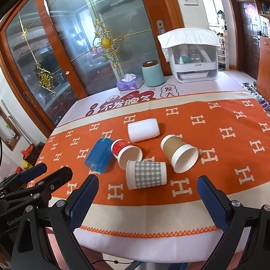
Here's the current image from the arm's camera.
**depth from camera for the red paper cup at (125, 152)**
about 33.3 cm

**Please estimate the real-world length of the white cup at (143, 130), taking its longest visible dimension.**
about 9.9 cm

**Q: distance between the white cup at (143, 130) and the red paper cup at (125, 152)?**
about 10.2 cm

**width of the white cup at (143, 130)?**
about 6.3 cm

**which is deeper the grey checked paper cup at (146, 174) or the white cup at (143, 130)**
the white cup

